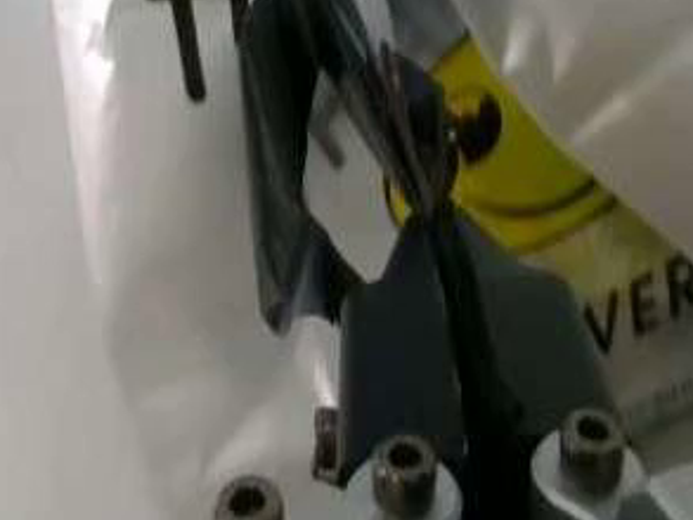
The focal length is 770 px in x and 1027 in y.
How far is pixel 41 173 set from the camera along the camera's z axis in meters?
0.438

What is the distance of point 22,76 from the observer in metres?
0.422

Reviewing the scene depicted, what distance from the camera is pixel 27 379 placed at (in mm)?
503

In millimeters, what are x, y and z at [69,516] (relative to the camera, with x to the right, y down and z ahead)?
(-188, 131, 525)

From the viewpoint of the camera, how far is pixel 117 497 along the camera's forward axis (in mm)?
494

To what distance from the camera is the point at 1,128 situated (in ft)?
1.451

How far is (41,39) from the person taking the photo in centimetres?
40.7

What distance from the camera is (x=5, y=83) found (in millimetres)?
430

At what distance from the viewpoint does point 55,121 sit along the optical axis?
0.420 metres

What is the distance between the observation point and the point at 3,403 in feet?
1.719
